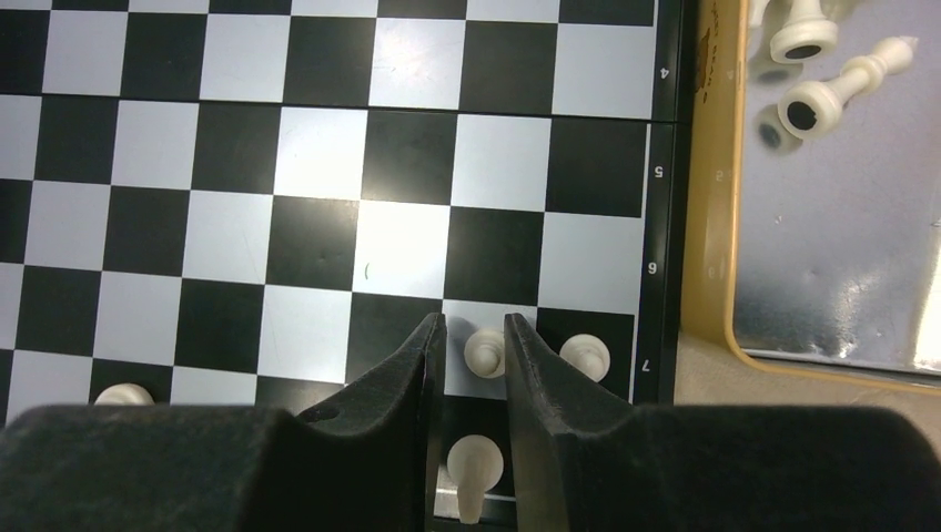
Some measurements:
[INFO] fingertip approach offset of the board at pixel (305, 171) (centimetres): 5.1
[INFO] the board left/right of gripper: left
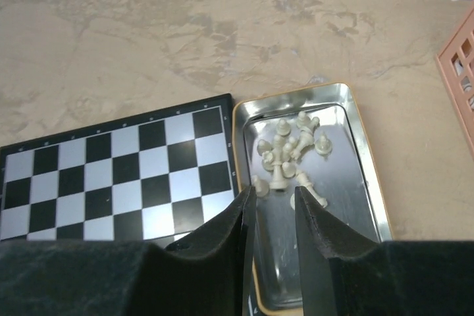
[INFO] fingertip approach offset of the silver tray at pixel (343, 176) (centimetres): 8.9
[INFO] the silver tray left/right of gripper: right
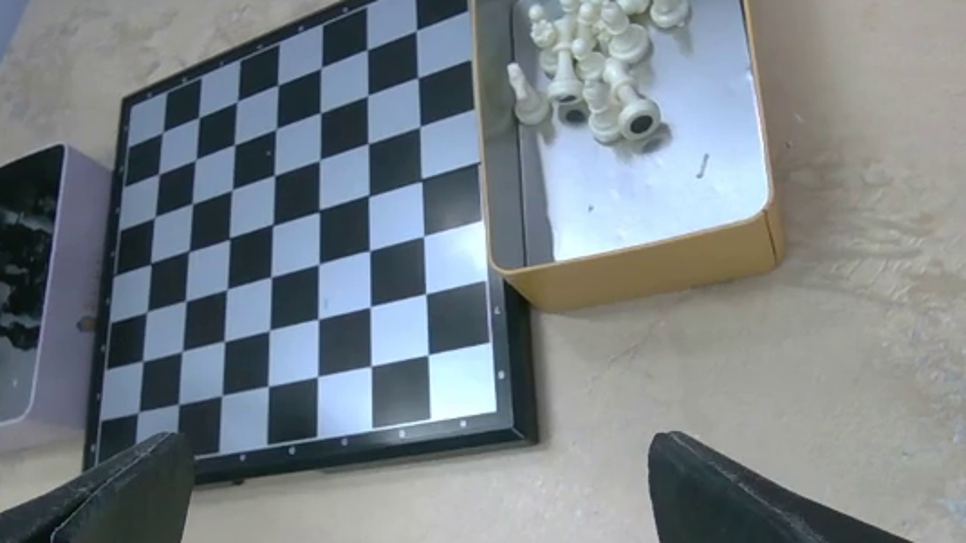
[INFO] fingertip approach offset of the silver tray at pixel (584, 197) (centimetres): 21.5
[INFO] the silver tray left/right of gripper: right
